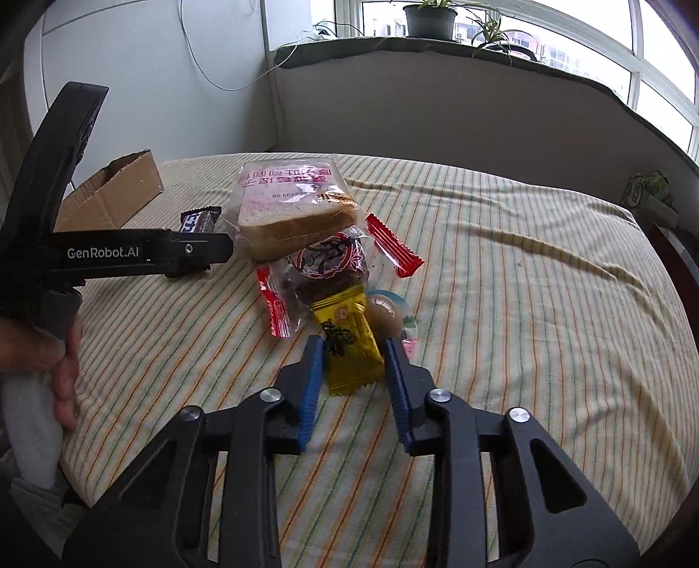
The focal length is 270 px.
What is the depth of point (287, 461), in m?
0.090
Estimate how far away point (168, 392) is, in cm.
10.9
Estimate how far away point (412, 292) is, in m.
0.153
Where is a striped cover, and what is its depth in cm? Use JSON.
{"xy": [545, 302], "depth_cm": 14.0}
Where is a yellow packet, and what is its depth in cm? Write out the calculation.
Location: (353, 358)
Endpoints: (334, 294), (359, 387)
Size in pixels = √((359 − 334)² + (387 − 294)²) = 96 px
Actual size ≈ 4.3 cm
Depth = focal length × actual size ÷ size in pixels = 270 × 4.3 ÷ 96 = 12.1 cm
